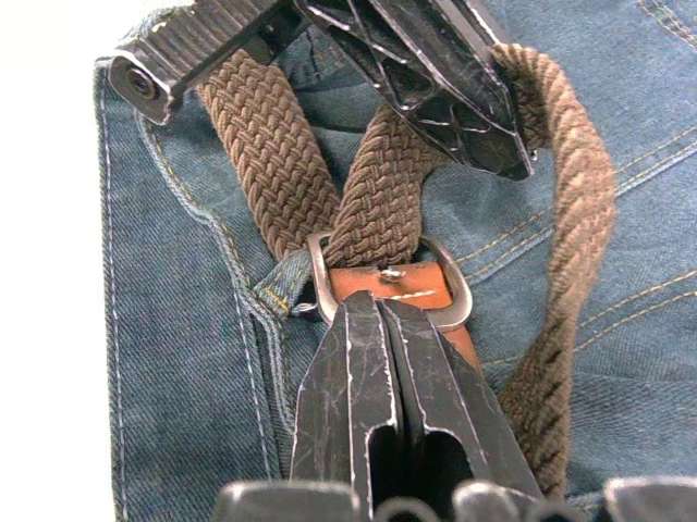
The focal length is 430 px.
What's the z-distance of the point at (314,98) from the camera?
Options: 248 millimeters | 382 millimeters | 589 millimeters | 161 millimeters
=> 161 millimeters
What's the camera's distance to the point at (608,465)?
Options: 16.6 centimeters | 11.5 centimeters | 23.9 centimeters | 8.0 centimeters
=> 11.5 centimeters
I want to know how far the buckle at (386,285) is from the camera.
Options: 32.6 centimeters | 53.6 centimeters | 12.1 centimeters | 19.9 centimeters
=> 12.1 centimeters
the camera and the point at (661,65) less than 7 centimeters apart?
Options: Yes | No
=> No
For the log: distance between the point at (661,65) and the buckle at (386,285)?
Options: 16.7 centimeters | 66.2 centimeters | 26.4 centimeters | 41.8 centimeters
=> 16.7 centimeters
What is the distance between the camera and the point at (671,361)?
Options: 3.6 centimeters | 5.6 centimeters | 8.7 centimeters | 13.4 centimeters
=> 13.4 centimeters
